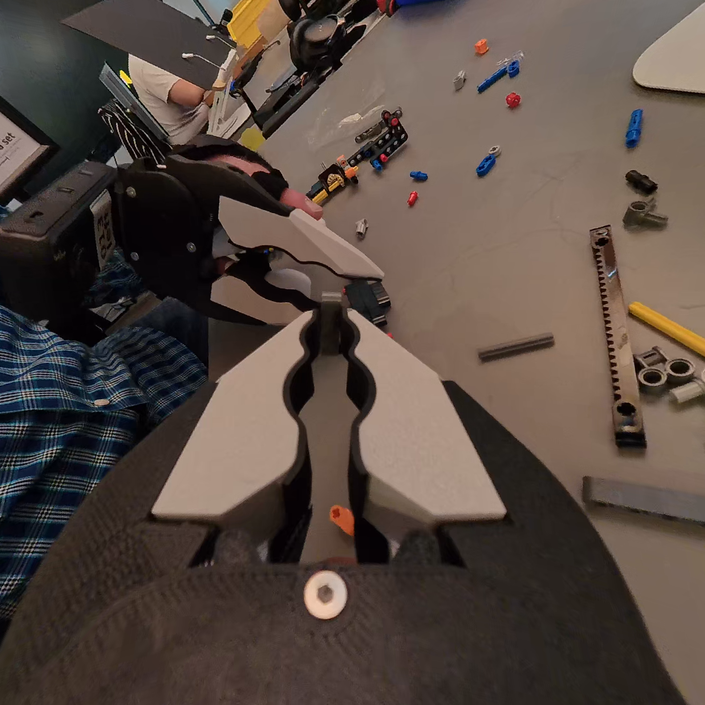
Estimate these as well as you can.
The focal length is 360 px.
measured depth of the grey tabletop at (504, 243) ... 0.21 m
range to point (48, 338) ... 0.31 m
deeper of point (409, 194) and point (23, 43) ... point (23, 43)
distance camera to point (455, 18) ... 0.42 m
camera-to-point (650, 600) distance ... 0.11 m
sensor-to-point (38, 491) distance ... 0.23 m
